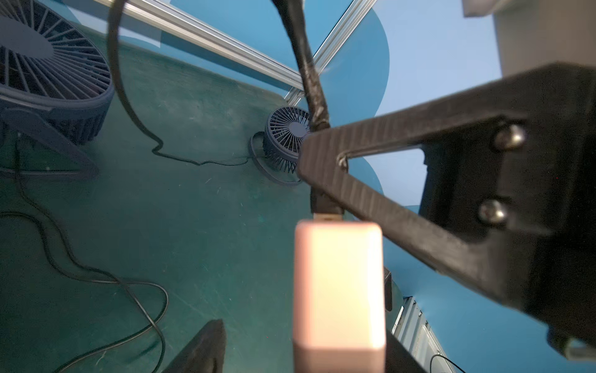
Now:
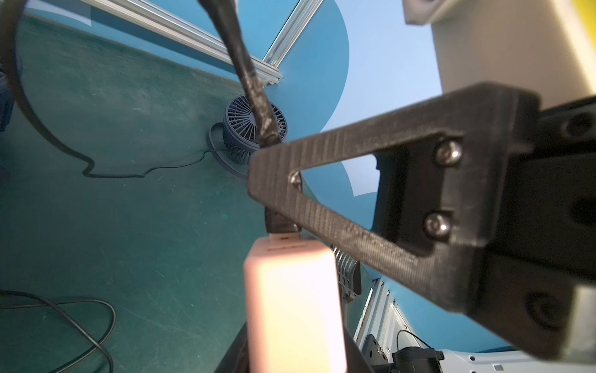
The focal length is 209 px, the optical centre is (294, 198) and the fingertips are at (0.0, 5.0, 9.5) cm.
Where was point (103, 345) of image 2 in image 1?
[158, 324]
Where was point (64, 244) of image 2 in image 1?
[133, 232]
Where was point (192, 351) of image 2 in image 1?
[229, 342]
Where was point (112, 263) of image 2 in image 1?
[168, 253]
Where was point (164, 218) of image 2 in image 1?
[210, 216]
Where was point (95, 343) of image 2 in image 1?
[151, 322]
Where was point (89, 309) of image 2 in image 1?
[149, 291]
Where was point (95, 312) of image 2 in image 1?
[153, 295]
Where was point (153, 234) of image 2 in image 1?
[200, 230]
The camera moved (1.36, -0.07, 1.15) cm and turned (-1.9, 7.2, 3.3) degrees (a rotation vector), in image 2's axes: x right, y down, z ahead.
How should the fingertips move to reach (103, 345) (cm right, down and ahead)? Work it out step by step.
Match in image 1: (158, 324)
Lens distortion: small
With the camera's turn undone = (158, 324) rotated by (1.9, -7.2, -3.3) degrees = (129, 335)
Parallax in x = 129 - 103 = 26 px
Pixels from centre = 129 - 294 = -165 px
Depth = (focal length * move right - pixels from centre * move ahead) / parallax = (209 * 1.36 - (-165) * 1.15) / 26 = (284.24 - (-189.75)) / 26 = 473.99 / 26 = 18.2 cm
Right of the camera ~ -16.7 cm
Down from the camera ~ 11.9 cm
From the fingertips = (right, down, depth) - fingertips = (-16.7, 11.9, 18.2) - (0.0, 5.0, 9.5) = (-16.7, 6.9, 8.7) cm
Is that point where the fingertips would close? no
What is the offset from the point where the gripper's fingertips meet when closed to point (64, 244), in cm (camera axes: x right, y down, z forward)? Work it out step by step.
Match in image 1: (133, 232)
Lens distortion: small
With the camera's turn undone = (133, 232) rotated by (1.9, -7.2, -3.3) degrees = (90, 239)
Parallax in x = 90 - 64 = 26 px
Pixels from centre = 90 - 294 = -204 px
Depth = (focal length * move right - pixels from centre * move ahead) / parallax = (209 * 1.36 - (-204) * 1.15) / 26 = (284.24 - (-234.6)) / 26 = 518.84 / 26 = 20.0 cm
Right of the camera ~ -22.1 cm
Down from the camera ~ 4.0 cm
From the fingertips = (right, down, depth) - fingertips = (-22.1, 4.0, 20.0) - (0.0, 5.0, 9.5) = (-22.1, -1.0, 10.5) cm
Is that point where the fingertips would close? no
